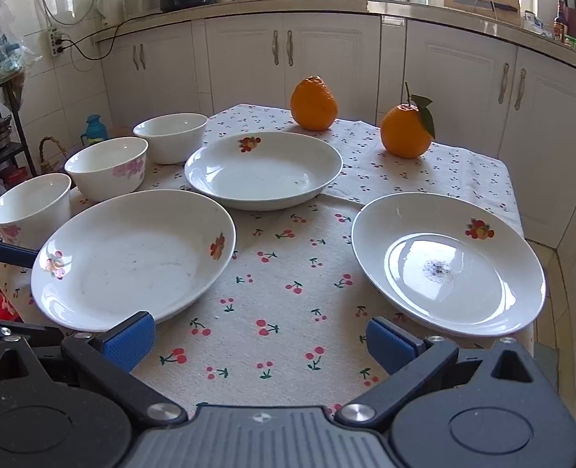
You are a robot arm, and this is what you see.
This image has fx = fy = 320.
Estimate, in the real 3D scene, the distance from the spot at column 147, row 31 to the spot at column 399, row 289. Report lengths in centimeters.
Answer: The distance is about 170.2 centimeters.
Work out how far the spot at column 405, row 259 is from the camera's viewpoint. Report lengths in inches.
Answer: It's 11.1 inches away.
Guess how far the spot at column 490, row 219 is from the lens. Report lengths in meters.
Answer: The camera is 0.294 meters from the spot at column 490, row 219.
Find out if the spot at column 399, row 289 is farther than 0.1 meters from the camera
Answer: yes
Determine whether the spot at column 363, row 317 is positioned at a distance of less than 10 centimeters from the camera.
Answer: no
